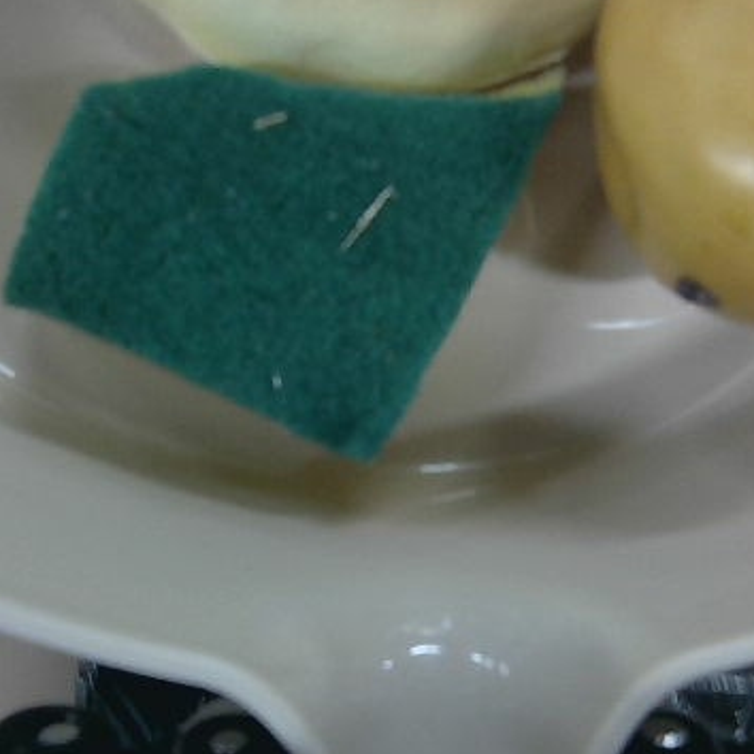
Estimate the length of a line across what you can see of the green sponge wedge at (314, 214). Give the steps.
Real size ≈ 6.4 cm
Opposite edges: (78, 106), (469, 285)
Apparent size = √((469 − 78)² + (285 − 106)²) = 430 px
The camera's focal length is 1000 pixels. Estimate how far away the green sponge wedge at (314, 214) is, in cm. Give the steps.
Depth = focal length × real size ÷ apparent size = 1000 × 6.4 ÷ 430 = 14.9 cm
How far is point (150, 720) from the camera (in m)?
0.134
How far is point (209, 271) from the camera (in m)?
0.150
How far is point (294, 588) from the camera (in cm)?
14.0
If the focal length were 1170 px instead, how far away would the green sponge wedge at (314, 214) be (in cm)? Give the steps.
Depth = focal length × real size ÷ apparent size = 1170 × 6.4 ÷ 430 = 17.4 cm
